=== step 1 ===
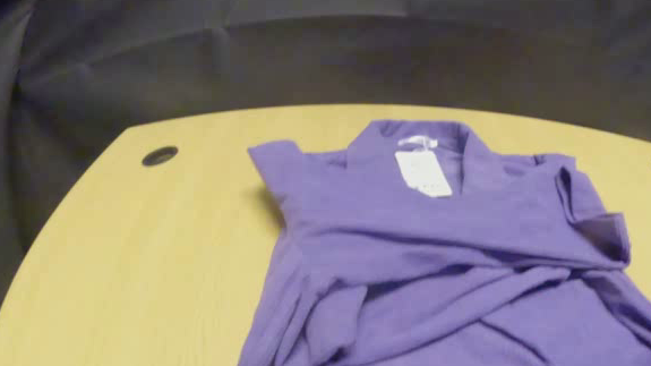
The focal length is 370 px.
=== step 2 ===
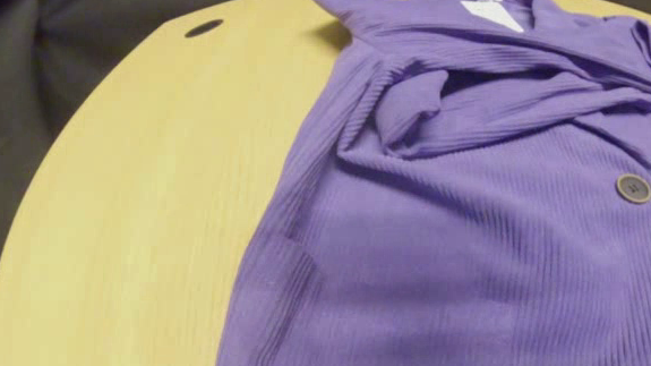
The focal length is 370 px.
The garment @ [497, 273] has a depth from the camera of 141 mm.
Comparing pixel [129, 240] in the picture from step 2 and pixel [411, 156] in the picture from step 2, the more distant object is pixel [129, 240] in the picture from step 2.
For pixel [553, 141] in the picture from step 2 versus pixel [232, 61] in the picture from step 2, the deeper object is pixel [232, 61] in the picture from step 2.
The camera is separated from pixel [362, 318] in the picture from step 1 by 228 mm.
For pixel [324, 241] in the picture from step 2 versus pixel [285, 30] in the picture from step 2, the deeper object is pixel [285, 30] in the picture from step 2.
